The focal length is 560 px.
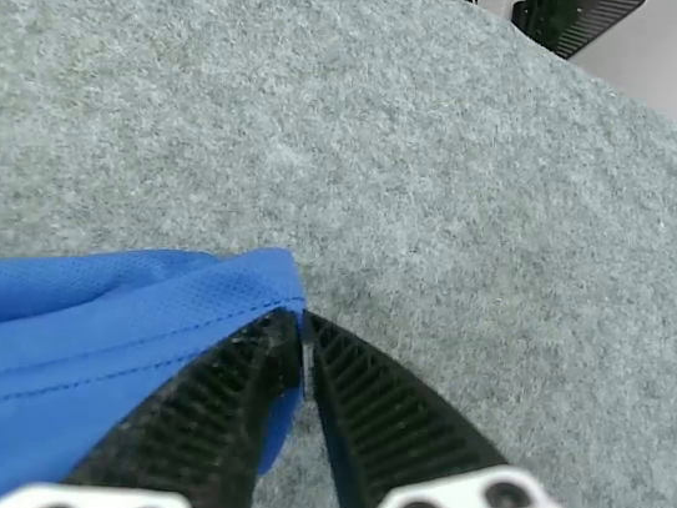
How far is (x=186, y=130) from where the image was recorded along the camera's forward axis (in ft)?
0.693

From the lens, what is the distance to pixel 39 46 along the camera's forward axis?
204mm

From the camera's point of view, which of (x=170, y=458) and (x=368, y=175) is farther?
(x=368, y=175)

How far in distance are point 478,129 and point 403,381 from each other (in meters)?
0.165

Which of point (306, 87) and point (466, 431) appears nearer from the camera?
point (466, 431)

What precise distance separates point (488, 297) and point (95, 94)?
169mm

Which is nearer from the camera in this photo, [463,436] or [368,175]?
[463,436]

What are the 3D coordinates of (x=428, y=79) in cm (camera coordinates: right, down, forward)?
(3.9, -7.5, 24.1)

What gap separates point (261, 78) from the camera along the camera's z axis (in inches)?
8.75

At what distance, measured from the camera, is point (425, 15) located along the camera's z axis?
0.248 meters

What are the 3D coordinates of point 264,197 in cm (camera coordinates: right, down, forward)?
(-2.8, -2.1, 21.3)

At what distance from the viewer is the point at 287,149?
21.9 centimetres

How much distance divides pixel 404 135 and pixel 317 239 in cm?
5.9

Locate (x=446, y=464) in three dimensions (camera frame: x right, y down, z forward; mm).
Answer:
(16, 30, 84)

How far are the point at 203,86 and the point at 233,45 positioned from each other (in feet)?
0.072

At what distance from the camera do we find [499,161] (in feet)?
0.794

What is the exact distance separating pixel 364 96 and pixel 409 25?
43 millimetres

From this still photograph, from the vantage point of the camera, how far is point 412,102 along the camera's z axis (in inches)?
9.33

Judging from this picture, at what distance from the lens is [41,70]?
20.2cm

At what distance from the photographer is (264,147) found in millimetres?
217

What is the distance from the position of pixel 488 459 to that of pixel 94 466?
0.058 meters
